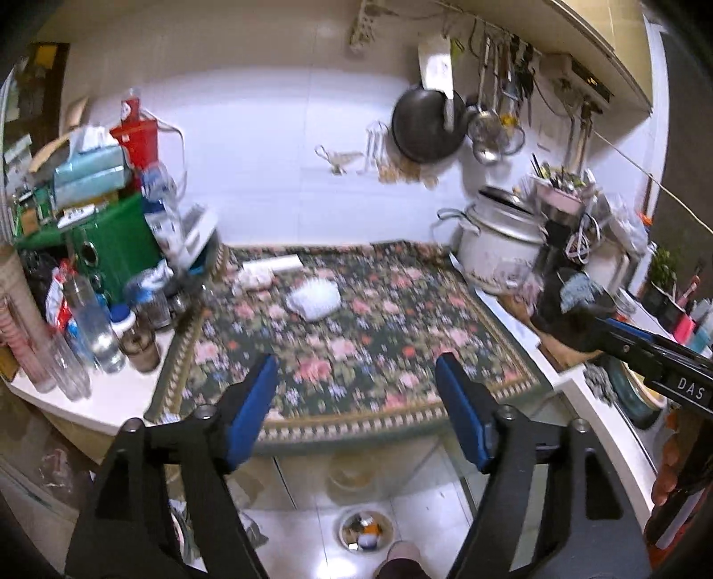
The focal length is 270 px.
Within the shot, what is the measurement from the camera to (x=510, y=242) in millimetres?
668

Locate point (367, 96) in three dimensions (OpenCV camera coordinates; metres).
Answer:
(0.026, -0.451, 0.538)

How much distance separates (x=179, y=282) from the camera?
1.860 ft

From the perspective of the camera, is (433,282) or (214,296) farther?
(433,282)

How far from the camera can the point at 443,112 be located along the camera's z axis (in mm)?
549

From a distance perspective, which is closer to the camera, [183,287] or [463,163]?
[183,287]

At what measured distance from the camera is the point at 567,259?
0.734m

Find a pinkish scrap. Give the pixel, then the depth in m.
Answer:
(254, 279), 0.666 m

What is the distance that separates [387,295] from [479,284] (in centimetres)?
30.3

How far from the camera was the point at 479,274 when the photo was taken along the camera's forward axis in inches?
30.21

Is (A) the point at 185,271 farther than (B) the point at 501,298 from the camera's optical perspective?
No

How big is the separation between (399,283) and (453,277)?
0.202 m

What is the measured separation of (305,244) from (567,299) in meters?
0.775

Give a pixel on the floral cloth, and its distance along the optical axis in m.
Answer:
(357, 356), 0.534 m

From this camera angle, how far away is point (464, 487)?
0.834 meters

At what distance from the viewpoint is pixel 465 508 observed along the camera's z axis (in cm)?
75.4

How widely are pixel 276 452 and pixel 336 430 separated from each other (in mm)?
103

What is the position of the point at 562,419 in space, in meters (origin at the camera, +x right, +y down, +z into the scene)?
(0.517, 0.336, 0.479)

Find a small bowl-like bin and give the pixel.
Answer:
[366,530]

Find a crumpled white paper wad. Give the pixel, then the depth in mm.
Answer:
[314,301], 592 mm

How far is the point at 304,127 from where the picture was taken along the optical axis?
583 millimetres

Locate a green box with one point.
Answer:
(116, 250)
